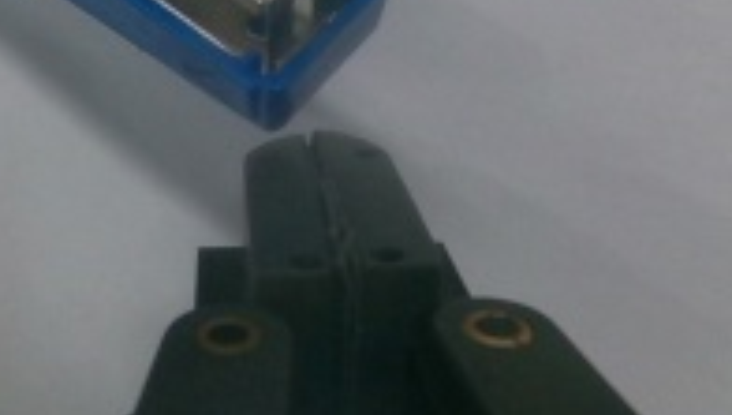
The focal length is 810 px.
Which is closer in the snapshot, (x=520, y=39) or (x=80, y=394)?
(x=80, y=394)

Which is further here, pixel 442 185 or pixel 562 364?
pixel 442 185

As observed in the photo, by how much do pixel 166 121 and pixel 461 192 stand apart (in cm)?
4.5

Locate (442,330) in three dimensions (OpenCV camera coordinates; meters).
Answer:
(0.006, 0.010, 0.072)

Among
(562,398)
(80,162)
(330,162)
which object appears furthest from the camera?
(80,162)

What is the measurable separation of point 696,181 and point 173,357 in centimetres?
9.0

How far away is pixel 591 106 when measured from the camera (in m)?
0.130

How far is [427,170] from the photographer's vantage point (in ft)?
0.403

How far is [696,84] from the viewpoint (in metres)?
0.134

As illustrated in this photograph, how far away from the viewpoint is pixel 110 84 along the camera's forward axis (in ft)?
0.397

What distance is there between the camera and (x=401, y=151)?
0.124 m

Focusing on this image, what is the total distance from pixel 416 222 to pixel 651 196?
57 millimetres

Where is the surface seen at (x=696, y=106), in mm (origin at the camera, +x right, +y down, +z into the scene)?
(50, -16, 133)

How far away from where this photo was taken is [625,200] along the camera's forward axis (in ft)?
0.412

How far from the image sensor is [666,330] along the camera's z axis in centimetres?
11.9

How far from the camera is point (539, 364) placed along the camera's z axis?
0.069 meters

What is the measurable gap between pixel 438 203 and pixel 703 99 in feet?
0.150

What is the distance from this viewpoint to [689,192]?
0.127m

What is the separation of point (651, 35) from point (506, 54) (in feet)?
0.079

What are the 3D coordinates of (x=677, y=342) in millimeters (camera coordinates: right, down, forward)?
(41, 18, 119)

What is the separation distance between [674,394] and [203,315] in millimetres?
72

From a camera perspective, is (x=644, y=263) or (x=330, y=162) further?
(x=644, y=263)

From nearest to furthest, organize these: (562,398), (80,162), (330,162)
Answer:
(562,398) < (330,162) < (80,162)
